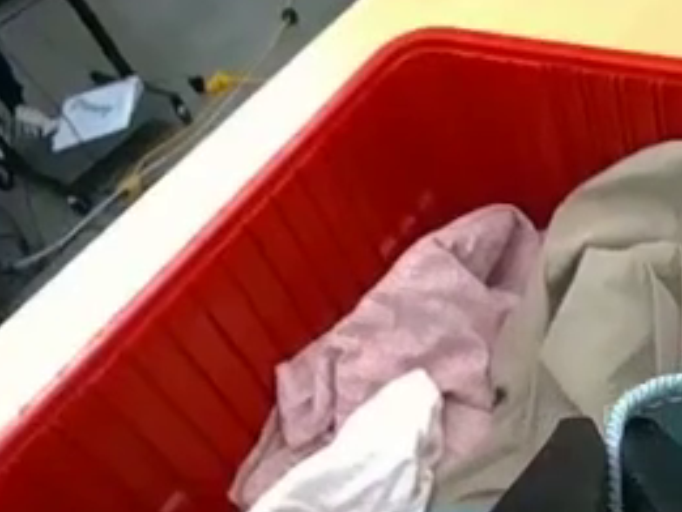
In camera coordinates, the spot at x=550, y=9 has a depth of 1086mm.
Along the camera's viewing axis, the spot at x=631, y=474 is 84mm out.
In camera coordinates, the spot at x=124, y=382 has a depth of 615mm.
